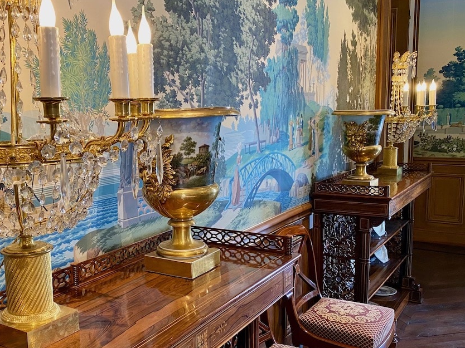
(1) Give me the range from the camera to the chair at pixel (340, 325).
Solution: About 3.009 m.
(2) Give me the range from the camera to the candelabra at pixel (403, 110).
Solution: About 4.389 m.
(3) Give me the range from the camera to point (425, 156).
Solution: About 5.914 m.
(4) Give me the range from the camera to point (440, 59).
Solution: About 5.775 m.
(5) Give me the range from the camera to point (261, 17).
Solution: About 2.979 m.
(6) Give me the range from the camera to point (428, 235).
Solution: About 5.954 m.
